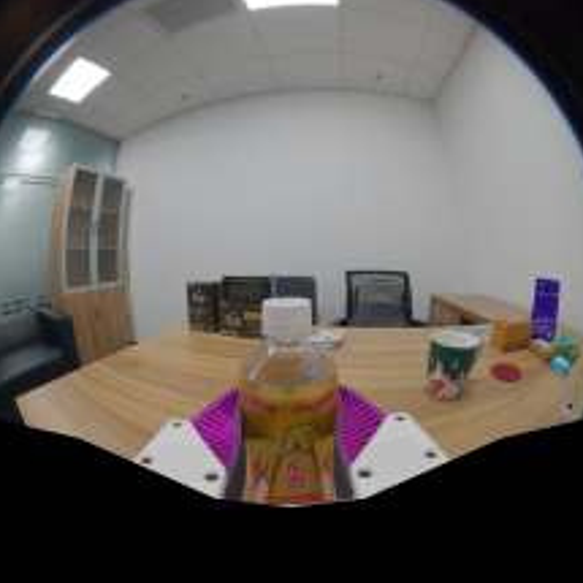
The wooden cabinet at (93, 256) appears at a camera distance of 152.5 cm.
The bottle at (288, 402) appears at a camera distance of 9.4 cm.
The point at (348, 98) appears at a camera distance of 153.0 cm.
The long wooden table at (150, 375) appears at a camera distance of 36.7 cm.
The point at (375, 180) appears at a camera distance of 163.2 cm.
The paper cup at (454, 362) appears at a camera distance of 27.2 cm.
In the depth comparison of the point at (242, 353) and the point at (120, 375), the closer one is the point at (120, 375).
